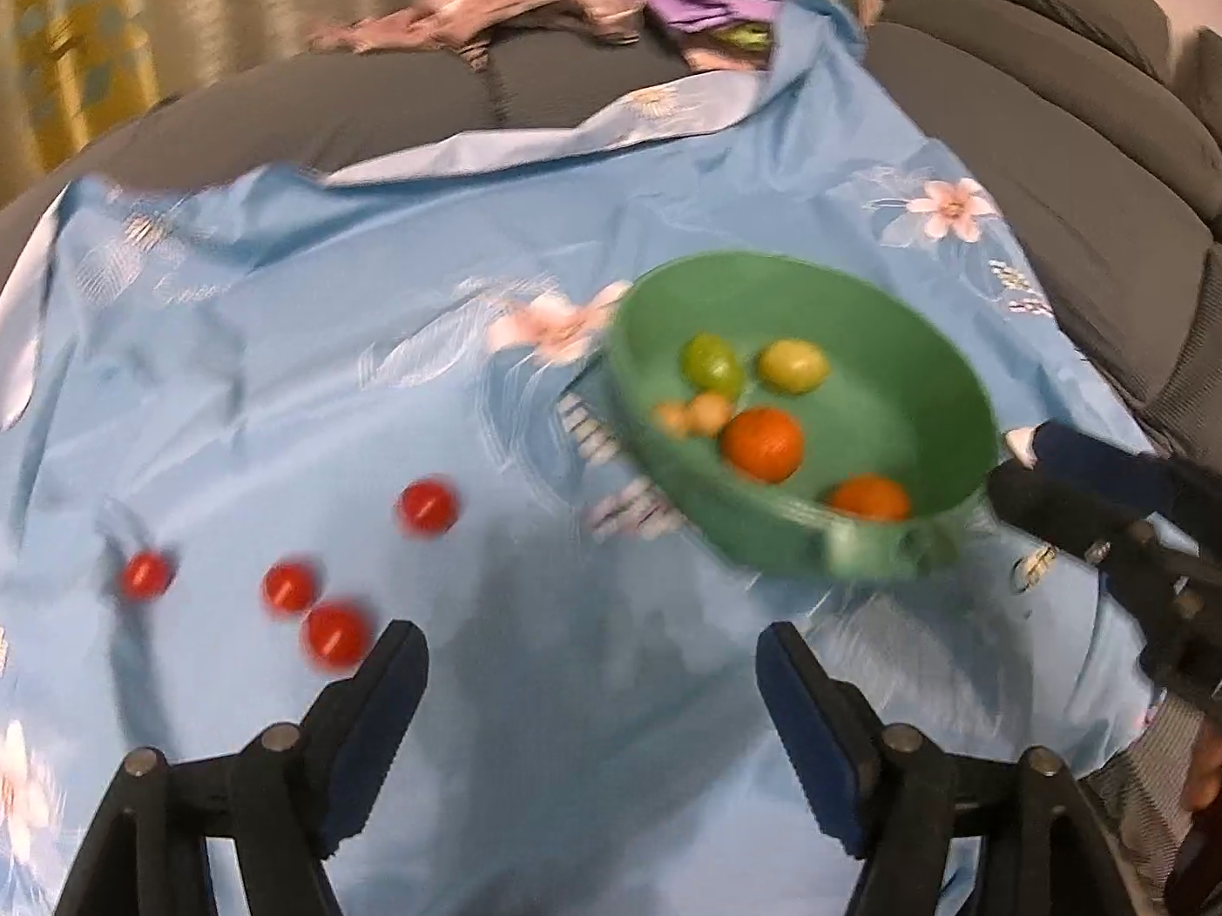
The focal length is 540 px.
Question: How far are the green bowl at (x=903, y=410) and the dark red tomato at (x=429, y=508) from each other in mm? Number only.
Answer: 284

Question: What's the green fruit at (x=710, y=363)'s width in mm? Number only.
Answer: 39

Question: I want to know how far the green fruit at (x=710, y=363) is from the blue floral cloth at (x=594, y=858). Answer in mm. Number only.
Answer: 260

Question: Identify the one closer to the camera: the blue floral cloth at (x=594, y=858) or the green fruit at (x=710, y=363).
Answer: blue floral cloth

